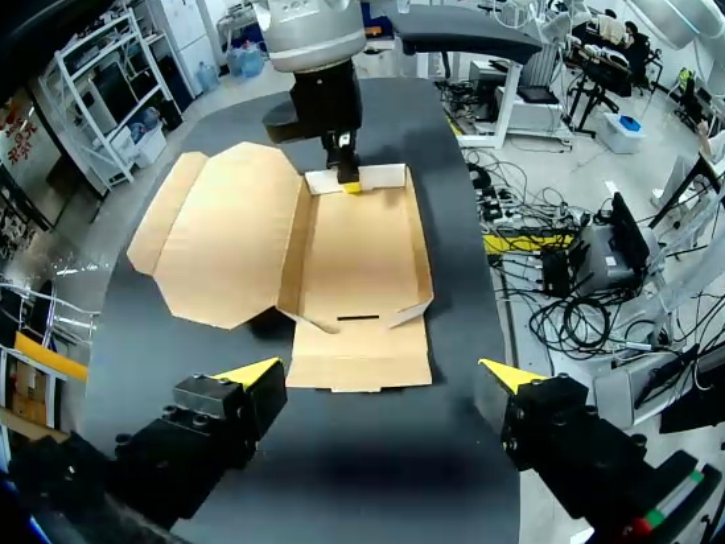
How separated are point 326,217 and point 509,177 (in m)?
1.401

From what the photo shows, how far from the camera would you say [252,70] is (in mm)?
2715

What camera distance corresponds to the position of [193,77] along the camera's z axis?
8.400 ft

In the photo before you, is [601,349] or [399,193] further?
[601,349]

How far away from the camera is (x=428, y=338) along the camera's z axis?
0.278m

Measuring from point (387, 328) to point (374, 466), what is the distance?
0.147 meters

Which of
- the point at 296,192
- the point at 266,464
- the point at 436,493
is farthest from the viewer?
the point at 296,192

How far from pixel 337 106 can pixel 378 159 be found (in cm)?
19.2

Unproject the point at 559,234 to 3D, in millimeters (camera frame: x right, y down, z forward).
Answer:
(943, -177, 1093)

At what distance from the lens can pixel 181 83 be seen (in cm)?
247.9

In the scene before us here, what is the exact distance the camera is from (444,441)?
0.739 feet

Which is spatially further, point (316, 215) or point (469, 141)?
point (469, 141)

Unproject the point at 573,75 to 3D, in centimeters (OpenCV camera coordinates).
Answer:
(269.3, -255.0, 212.9)

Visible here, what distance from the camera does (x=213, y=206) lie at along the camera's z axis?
0.296 metres

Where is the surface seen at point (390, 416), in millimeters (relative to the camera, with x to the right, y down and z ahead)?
(25, 141, 245)

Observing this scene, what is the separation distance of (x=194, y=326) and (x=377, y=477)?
287 mm

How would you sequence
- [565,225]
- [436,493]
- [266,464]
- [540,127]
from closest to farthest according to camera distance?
[436,493]
[266,464]
[565,225]
[540,127]

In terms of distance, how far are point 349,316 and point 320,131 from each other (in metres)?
0.198

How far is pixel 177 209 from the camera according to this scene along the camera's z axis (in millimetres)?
280

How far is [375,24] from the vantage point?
2.817 m

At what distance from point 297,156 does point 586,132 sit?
2392 mm

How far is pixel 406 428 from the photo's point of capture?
237 mm

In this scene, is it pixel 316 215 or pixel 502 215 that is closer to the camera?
pixel 316 215
